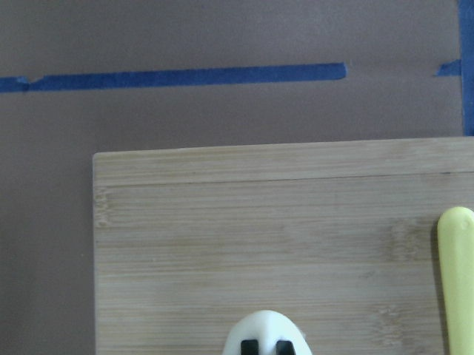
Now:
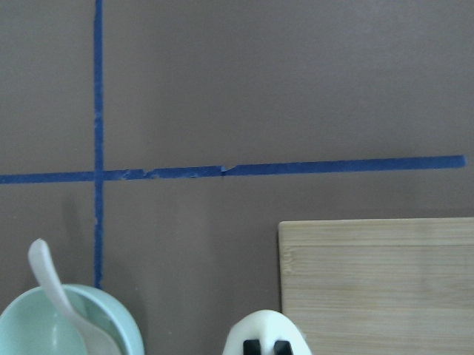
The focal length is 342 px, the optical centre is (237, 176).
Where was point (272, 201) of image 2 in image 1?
[93, 127]
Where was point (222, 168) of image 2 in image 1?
[23, 81]
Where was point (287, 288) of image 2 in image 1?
[101, 246]
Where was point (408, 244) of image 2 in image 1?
[264, 179]
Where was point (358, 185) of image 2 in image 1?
[208, 103]
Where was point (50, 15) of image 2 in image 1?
out of view
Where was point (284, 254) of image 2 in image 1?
[98, 199]
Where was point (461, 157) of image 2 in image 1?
[341, 65]
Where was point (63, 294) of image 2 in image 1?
out of view
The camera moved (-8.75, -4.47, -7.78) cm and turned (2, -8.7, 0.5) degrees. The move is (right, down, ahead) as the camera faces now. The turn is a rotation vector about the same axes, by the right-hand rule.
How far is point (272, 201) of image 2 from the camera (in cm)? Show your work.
Match in image 1: (93, 127)
Lens distortion: small
Without the rotation = (93, 127) rotated by (-2, 8.7, -0.5) degrees = (151, 142)
Shift in x = 151 - 272 = -121 px
Pixels from centre = 151 - 237 = -86 px
Depth = (focal length * move right - pixels from centre * move ahead) / shift = (342 * (-8.75) - (-86) * (-7.78)) / (-121) = (-2992.5 - 669.08) / (-121) = -3661.58 / (-121) = 30.3 cm
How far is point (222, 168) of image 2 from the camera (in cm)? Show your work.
Match in image 1: (23, 81)
Lens distortion: small
Without the rotation = (23, 81) rotated by (-2, 8.7, -0.5) degrees = (90, 102)
Shift in x = 90 - 222 = -132 px
Pixels from centre = 90 - 237 = -147 px
Depth = (focal length * move right - pixels from centre * move ahead) / shift = (342 * (-8.75) - (-147) * (-7.78)) / (-132) = (-2992.5 - 1143.66) / (-132) = -4136.16 / (-132) = 31.3 cm
